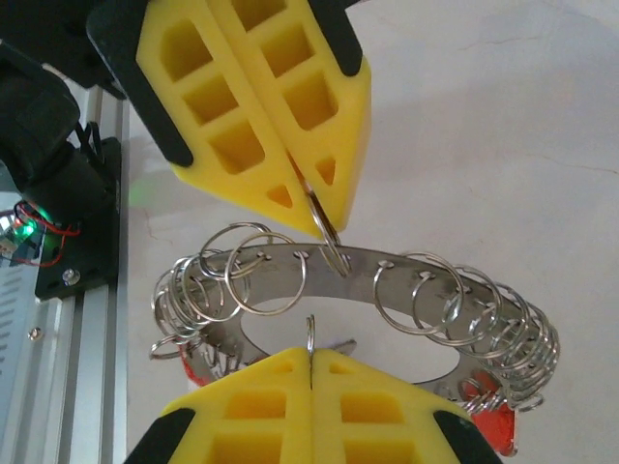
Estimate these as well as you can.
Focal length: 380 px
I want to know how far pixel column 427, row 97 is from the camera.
Around 395 millimeters.

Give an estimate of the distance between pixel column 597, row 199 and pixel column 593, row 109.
Around 110 millimeters.

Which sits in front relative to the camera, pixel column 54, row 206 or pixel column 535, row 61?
Pixel column 54, row 206.

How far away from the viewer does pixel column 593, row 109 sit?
Around 345 millimeters.

